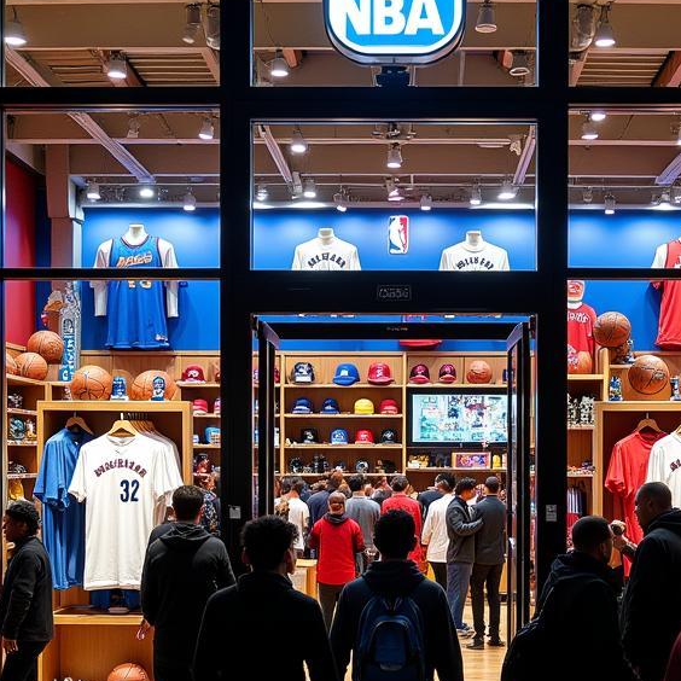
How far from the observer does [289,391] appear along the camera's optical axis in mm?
15273

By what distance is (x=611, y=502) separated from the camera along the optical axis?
33.2ft

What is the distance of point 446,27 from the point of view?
675 cm

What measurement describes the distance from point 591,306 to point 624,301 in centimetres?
125

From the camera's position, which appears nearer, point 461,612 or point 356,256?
point 356,256

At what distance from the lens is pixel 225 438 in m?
6.86

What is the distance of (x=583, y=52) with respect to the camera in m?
8.94

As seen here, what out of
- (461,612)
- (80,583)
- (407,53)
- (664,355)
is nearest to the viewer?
(407,53)

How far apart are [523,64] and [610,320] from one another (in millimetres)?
3812

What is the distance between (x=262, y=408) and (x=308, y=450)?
26.2ft

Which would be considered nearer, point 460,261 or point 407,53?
point 407,53

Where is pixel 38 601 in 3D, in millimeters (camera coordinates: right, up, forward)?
(-1638, -1418, 6732)

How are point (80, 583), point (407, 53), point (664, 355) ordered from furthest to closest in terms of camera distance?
1. point (664, 355)
2. point (80, 583)
3. point (407, 53)

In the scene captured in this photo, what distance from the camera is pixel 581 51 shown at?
8885 mm

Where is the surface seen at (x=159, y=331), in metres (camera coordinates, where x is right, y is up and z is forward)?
(-1.72, 0.09, 11.77)

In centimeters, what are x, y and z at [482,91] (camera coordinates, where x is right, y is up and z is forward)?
(79, 139, 679)

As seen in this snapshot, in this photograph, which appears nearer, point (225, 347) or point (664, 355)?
point (225, 347)

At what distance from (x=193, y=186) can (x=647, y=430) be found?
169 inches

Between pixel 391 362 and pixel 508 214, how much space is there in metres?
7.75

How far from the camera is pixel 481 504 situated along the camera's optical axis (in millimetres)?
11189

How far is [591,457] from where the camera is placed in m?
10.7

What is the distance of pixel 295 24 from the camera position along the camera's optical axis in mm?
7667

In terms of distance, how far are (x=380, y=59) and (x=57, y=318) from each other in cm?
491
